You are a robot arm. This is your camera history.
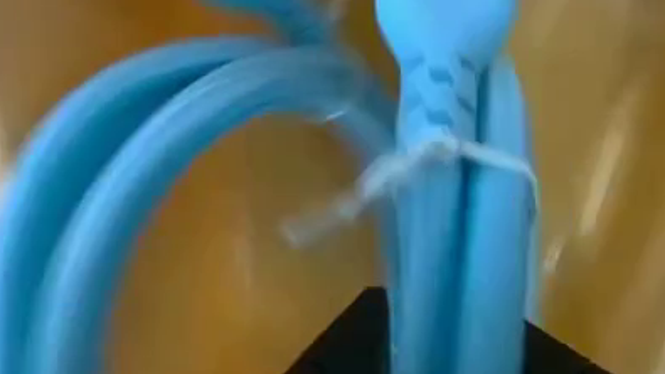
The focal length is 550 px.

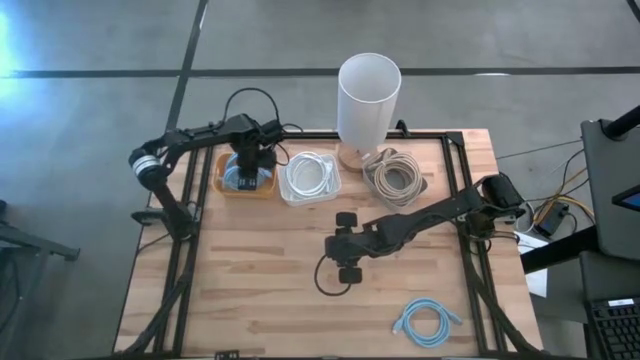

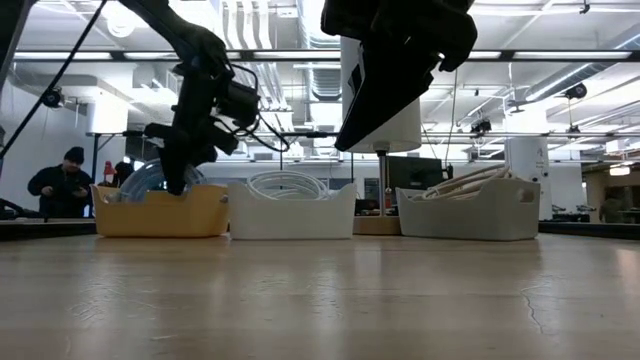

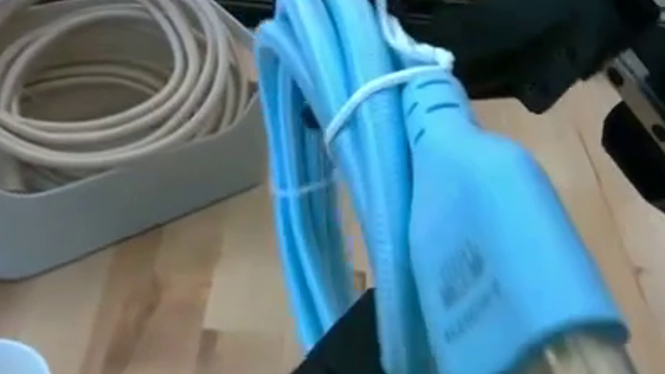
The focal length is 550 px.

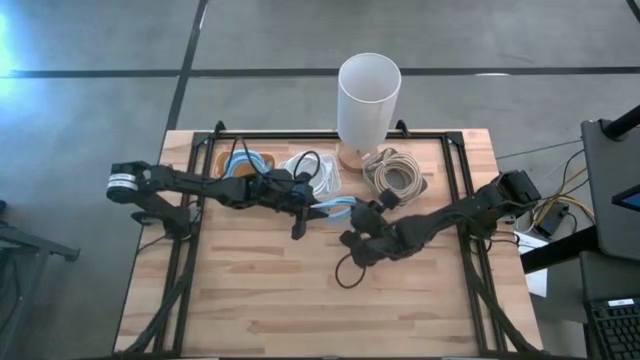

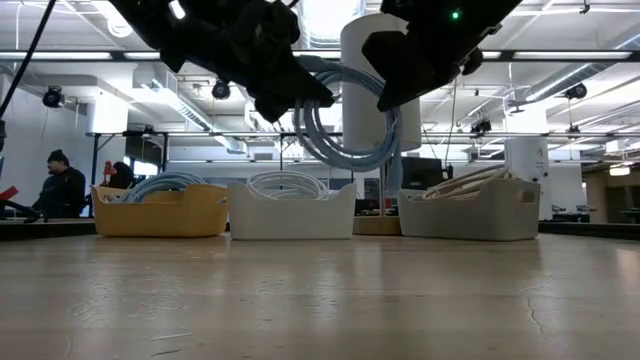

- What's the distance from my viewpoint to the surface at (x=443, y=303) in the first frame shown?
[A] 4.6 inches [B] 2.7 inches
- B
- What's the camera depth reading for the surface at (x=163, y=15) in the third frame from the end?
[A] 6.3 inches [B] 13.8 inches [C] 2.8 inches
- B
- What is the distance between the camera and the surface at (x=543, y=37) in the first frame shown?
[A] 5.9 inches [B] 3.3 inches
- A
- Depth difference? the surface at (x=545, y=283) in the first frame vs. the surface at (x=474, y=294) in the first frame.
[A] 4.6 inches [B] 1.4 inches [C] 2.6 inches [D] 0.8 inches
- A
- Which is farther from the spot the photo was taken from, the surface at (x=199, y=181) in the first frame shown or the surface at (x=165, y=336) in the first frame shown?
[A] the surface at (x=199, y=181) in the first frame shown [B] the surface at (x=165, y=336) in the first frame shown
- B
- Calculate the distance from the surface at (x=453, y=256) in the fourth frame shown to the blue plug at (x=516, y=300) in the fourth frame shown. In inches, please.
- 0.5 inches.
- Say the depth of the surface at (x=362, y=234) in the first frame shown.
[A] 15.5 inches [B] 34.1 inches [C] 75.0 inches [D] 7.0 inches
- D
